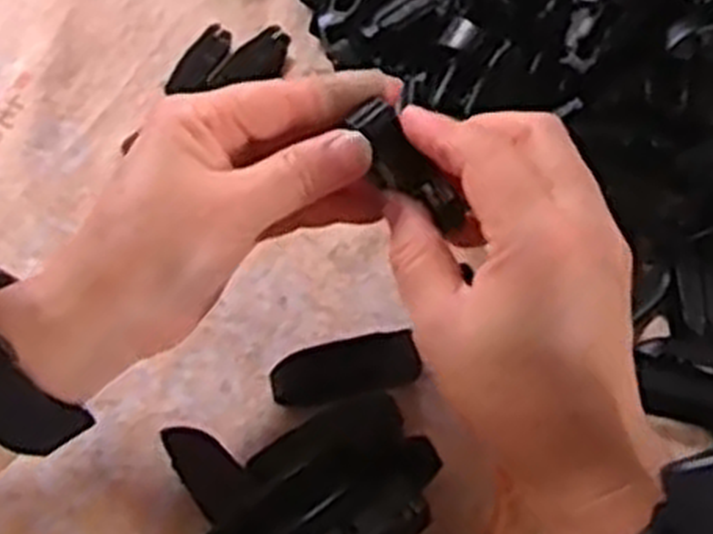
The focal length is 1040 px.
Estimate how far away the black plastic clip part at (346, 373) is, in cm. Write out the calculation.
Endpoints: (270, 386), (419, 353)
Real span ≈ 5.7 cm
Span in pixels = sqrt((419 - 270)^2 + (386 - 353)^2) = 153 px
Depth = focal length * real span / span in pixels = 1040 * 5.7 / 153 = 38.7 cm
